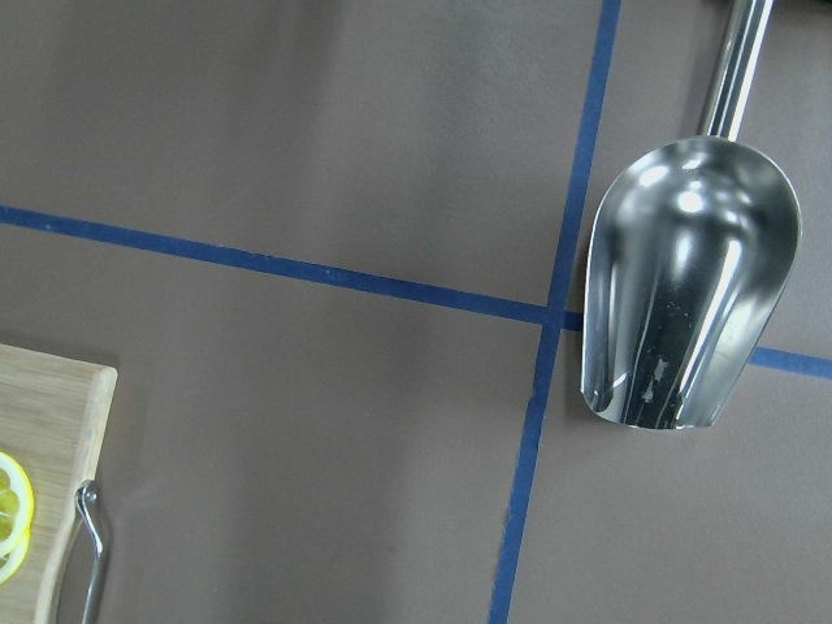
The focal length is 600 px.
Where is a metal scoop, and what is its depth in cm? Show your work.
Position in the image: (697, 226)
Edge pixels: (614, 182), (796, 248)
Span in pixels = sqrt((796 - 614)^2 + (248 - 182)^2) = 194 px
Physical span: about 9.1 cm
Distance from the camera = focal length * physical span / span in pixels = 600 * 9.1 / 194 = 28.1 cm
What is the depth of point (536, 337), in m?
0.328
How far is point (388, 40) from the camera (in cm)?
34.0
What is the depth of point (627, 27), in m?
0.335
